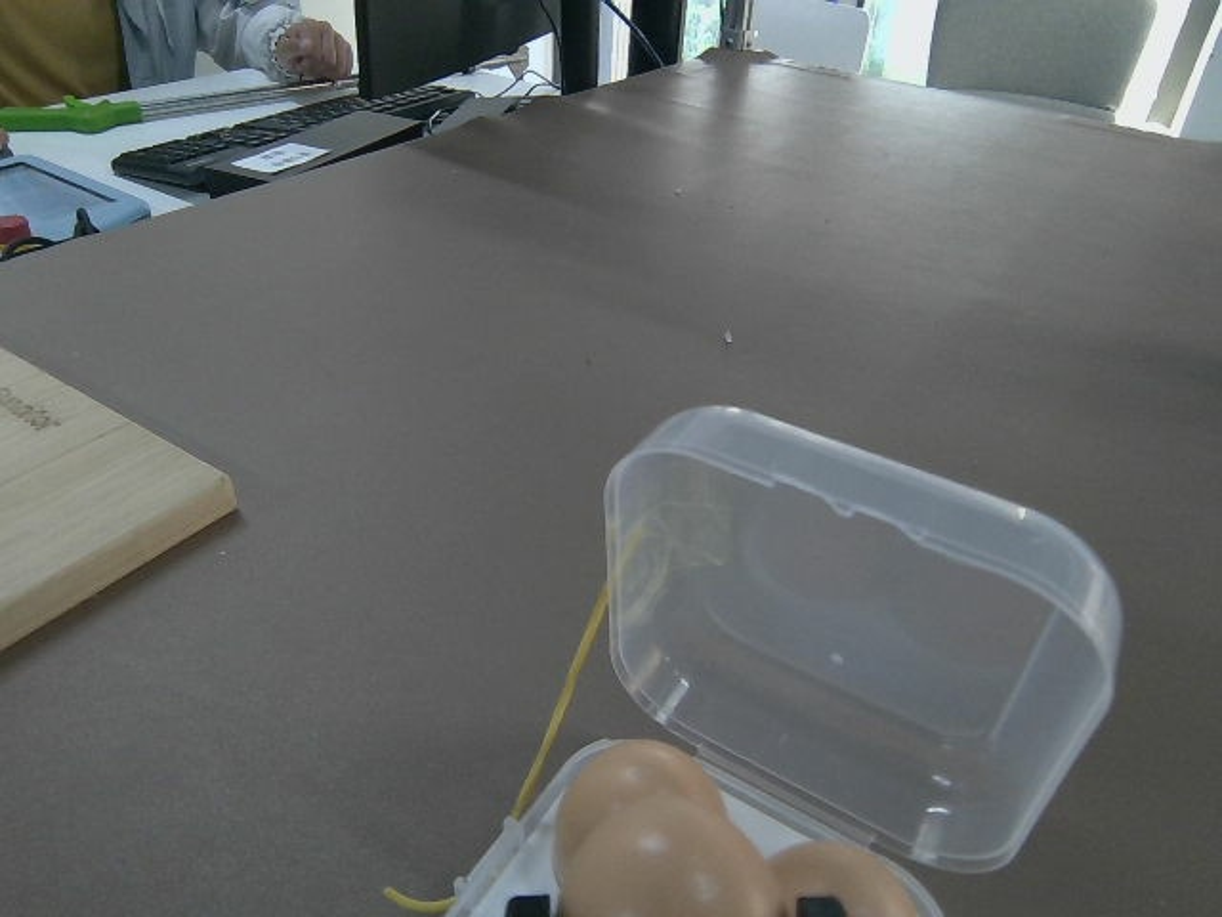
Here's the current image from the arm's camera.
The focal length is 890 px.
(1) Does the right half of the photo contain less or more of the lid than the left half?
Solution: More
(2) Which way do you tap the lid, right or left in this view, to open the gap between it and the held egg seen at (652, 851)?
Solution: Right
